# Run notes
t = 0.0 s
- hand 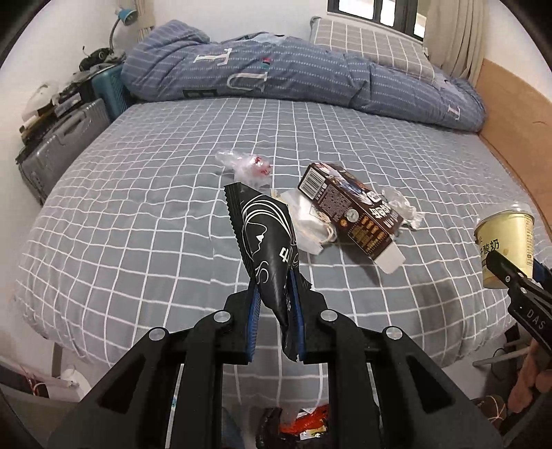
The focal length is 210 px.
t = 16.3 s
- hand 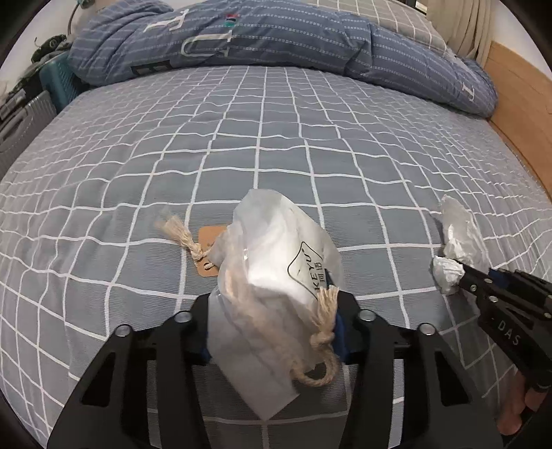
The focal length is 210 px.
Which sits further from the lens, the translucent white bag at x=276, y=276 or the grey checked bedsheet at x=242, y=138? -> The grey checked bedsheet.
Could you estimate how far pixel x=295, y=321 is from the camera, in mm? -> Approx. 81 mm.
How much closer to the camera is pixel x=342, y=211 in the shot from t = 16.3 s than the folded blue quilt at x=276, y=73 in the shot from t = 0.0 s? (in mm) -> 455 mm.
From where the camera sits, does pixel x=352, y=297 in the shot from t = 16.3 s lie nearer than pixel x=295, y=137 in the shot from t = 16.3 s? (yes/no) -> Yes.
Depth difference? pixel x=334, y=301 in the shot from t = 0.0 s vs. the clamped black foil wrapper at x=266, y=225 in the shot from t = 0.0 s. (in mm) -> Approx. 136 mm.
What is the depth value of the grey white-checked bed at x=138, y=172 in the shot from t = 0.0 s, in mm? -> Approx. 394 mm.
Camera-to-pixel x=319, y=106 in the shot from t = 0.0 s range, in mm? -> Approx. 684 mm.
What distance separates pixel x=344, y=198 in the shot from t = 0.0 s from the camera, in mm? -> Approx. 266 mm.
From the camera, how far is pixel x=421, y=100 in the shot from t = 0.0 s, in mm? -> Approx. 616 mm.
